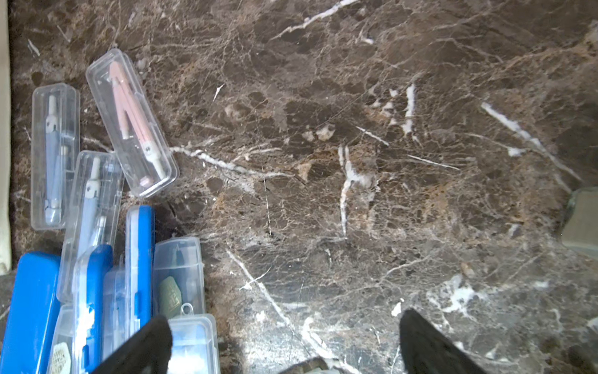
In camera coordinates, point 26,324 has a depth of 21.9 centimetres.
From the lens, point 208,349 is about 18.2 centimetres away.
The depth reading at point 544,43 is 20.0 centimetres.
